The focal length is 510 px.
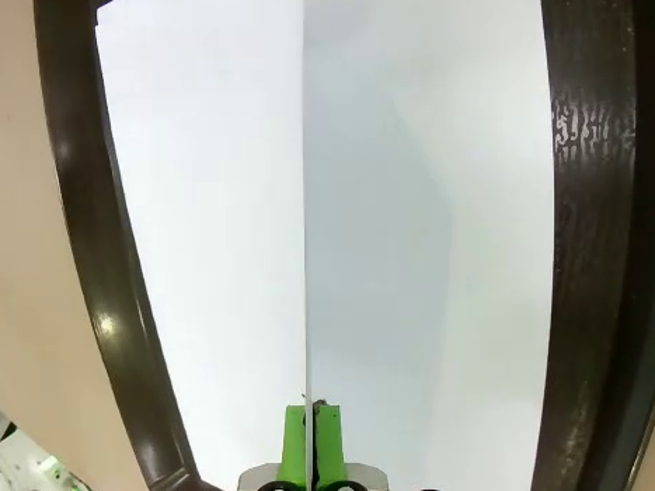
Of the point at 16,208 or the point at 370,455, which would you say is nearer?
the point at 370,455

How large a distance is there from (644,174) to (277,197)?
138 millimetres

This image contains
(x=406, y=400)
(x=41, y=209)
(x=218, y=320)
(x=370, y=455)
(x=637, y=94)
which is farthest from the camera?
(x=41, y=209)

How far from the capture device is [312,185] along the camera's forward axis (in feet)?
0.64

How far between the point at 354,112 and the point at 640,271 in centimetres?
11.0

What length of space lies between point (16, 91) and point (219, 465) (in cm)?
30.5

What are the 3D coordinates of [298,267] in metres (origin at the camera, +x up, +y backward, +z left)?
(-0.009, -0.213, 0.012)

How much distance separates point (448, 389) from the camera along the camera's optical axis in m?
0.19

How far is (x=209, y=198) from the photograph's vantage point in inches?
9.04

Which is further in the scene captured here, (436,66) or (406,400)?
(406,400)

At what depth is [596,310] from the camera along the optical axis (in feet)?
0.48

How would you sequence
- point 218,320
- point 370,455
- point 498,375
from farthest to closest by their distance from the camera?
1. point 218,320
2. point 370,455
3. point 498,375

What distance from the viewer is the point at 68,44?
23.3 cm

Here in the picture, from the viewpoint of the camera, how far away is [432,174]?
16.7 cm

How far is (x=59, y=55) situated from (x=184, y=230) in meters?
0.12

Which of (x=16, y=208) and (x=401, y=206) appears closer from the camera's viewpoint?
(x=401, y=206)

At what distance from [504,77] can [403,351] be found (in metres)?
0.11

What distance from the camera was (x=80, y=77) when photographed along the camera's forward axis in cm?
24.1

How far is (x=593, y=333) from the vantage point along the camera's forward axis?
0.15 metres

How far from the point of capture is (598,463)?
15.8 centimetres

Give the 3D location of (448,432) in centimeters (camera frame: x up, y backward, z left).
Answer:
(-7.7, -19.6, -5.0)

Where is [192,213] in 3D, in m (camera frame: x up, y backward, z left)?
(0.016, -0.239, 0.065)

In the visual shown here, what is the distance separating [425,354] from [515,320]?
4.0cm
